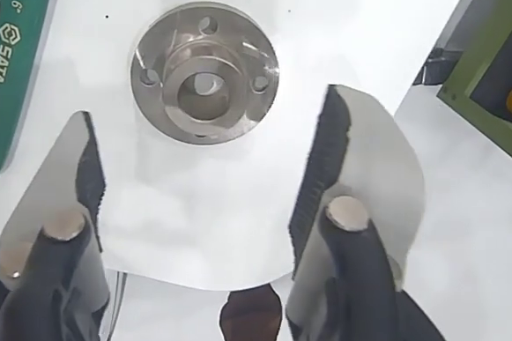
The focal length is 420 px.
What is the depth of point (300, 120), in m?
0.174
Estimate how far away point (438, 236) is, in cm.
100.9
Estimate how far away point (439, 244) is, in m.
1.021
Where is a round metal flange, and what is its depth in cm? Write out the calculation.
Pixel: (203, 67)
Opposite edges: (157, 21), (251, 128)
Apparent span = sqrt((251 - 157)^2 + (128 - 21)^2) = 142 px
Real span: about 5.3 cm
Depth = focal length * real span / apparent span = 420 * 5.3 / 142 = 15.7 cm
